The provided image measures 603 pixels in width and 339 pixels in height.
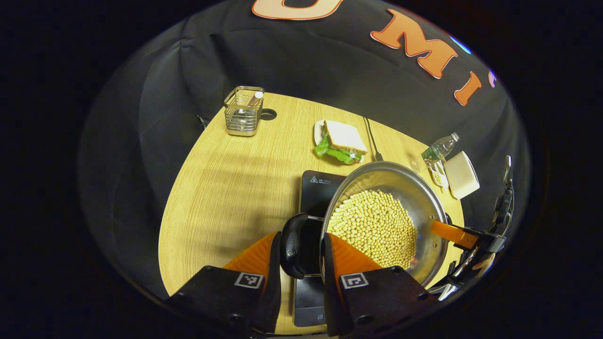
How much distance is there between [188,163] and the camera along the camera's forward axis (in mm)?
265

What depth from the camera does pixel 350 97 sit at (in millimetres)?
513

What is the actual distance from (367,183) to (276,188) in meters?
0.170

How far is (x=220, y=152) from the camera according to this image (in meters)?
0.303

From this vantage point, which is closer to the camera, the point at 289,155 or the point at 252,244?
the point at 252,244

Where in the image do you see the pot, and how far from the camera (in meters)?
(384, 219), 0.213 meters

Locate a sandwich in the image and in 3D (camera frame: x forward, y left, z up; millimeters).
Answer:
(343, 141), at (350, -101, 82)

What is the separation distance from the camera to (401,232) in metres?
0.205

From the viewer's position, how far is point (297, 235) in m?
0.130

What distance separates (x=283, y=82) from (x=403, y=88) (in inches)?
19.52

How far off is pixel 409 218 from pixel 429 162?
32.5cm

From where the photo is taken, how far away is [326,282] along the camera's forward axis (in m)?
0.064

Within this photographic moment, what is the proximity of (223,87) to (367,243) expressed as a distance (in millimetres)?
820

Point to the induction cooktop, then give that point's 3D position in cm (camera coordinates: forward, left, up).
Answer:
(316, 188), at (26.3, -2.7, -3.5)

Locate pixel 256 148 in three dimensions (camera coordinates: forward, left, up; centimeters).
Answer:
(33.8, 10.6, 6.0)

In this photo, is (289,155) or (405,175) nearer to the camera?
(405,175)

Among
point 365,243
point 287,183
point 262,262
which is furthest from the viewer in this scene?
point 287,183

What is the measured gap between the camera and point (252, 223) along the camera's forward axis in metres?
0.241

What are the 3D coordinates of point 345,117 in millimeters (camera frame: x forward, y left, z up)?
(538, -170, 241)

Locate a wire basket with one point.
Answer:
[243, 111]

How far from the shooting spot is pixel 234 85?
534 millimetres
